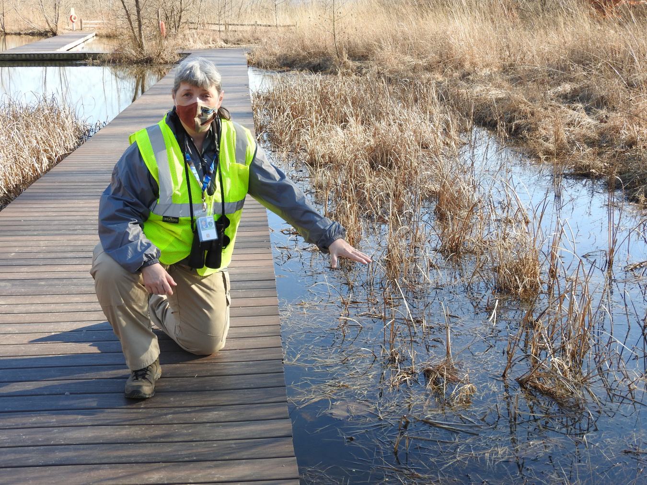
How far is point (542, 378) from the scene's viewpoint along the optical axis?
276 centimetres

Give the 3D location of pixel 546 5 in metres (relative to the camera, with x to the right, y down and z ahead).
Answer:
(4.31, -4.59, 11.41)

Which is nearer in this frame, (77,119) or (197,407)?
(197,407)

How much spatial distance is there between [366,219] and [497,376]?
2.25 m

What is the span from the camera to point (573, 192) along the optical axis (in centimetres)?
547

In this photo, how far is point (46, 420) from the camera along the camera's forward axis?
2.06 metres

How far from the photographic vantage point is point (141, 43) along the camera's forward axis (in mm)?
14102

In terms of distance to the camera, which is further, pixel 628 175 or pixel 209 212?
pixel 628 175

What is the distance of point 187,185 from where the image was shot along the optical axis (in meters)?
2.15

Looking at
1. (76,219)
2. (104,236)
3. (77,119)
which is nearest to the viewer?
(104,236)

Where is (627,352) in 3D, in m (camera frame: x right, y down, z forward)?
(1.56, 0.56, 3.03)

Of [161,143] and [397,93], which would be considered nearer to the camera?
[161,143]

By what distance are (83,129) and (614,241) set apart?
20.6 feet

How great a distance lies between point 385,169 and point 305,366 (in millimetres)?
2683

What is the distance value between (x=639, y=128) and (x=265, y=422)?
18.0 ft

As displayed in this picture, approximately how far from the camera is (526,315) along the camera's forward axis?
2.95 metres

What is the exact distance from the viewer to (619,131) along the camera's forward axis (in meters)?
6.17

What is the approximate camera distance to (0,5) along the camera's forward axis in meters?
22.2

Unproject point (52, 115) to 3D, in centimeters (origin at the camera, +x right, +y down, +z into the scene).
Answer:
(-313, -147, 684)

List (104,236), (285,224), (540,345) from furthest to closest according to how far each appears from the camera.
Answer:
(285,224) > (540,345) > (104,236)

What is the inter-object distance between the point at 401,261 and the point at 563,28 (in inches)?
293

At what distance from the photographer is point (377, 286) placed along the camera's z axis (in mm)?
3807

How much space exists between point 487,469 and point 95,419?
1.47 meters
